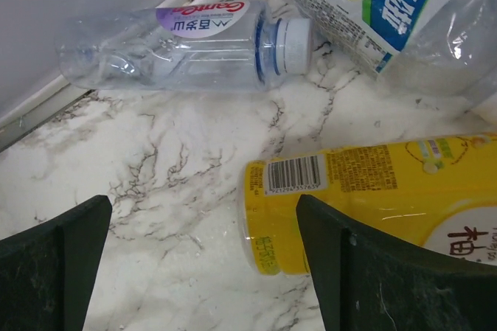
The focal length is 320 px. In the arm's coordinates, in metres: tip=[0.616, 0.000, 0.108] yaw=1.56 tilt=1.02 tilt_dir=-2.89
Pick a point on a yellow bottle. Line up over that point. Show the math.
Yellow bottle: at (433, 189)
Spot straight below the gripper: (252, 197)
Gap right in the image ≈ 0.099 m
Gap up in the image ≈ 0.005 m
Image right, in the arm's axes = (cos(yaw), sin(yaw)) = (cos(1.56), sin(1.56)) = (0.011, 1.000)
Image up, in the arm's axes = (-sin(yaw), cos(yaw)) = (-1.000, 0.011)
Move = gap right × image right + gap up × image up = 0.099 × (0.011, 1.000) + 0.005 × (-1.000, 0.011) = (-0.004, 0.099) m
Goal = tip + move = (0.616, 0.000) + (-0.004, 0.099) = (0.612, 0.099) m
Distance to move = √((-0.004)² + 0.099²) = 0.099 m
Lined up already (within 0.02 m)? 0.099 ≥ 0.02, so no
